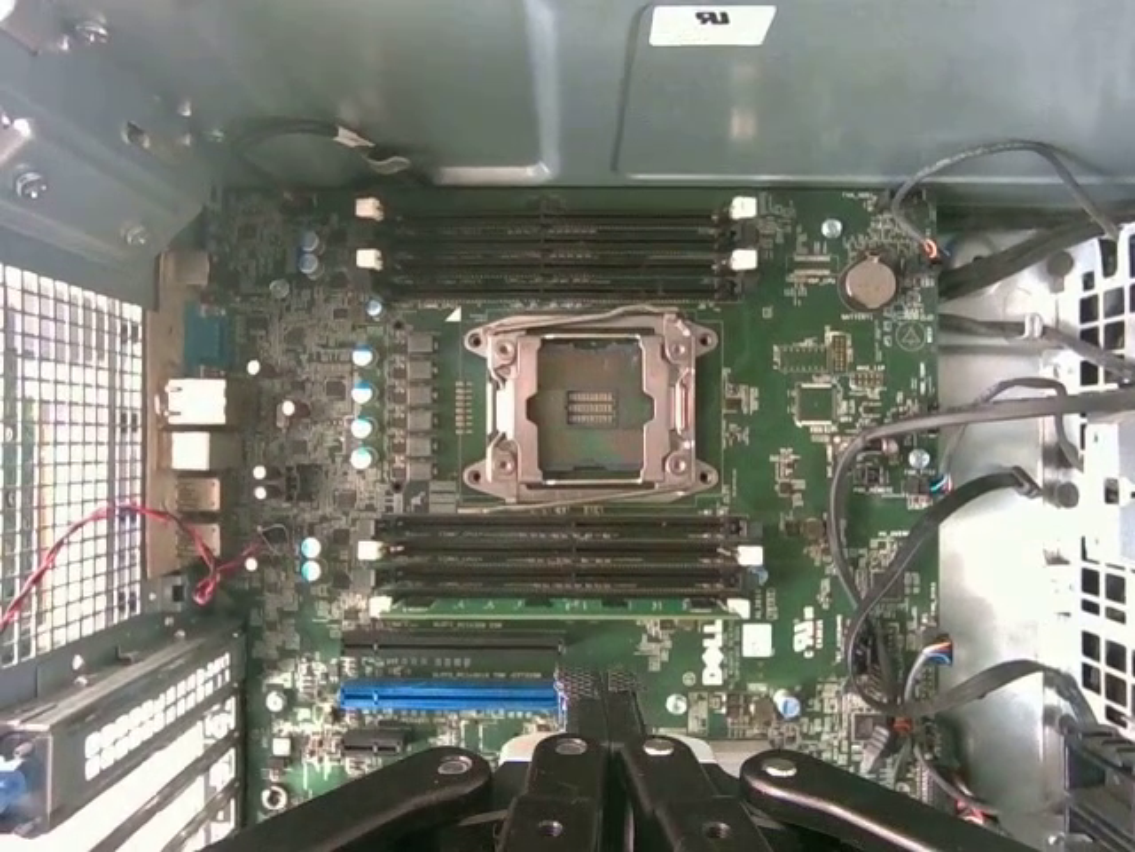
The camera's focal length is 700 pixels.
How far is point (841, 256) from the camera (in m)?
0.289
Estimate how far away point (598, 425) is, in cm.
28.5
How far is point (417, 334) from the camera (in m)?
0.286
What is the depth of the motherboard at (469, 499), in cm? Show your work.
Physical size ≈ 26.1 cm
Opposite edges: (177, 509), (827, 487)
Size in pixels = √((827 − 177)² + (509 − 487)²) = 650 px
Distance from the camera = focal length × physical size / size in pixels = 700 × 26.1 / 650 = 28.1 cm
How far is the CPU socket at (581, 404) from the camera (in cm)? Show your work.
Physical size ≈ 8.3 cm
Opposite edges: (488, 404), (694, 404)
Size in pixels = 694 − 488 = 206 px
Distance from the camera = focal length × physical size / size in pixels = 700 × 8.3 / 206 = 28.2 cm
